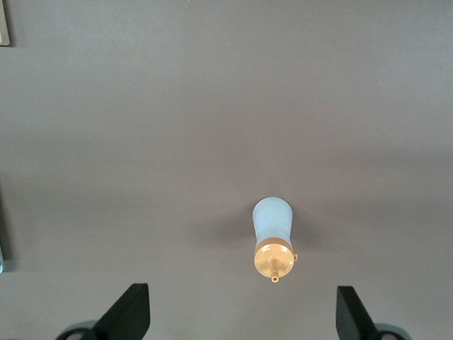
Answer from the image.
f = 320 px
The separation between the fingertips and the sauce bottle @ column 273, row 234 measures twenty-nine centimetres.
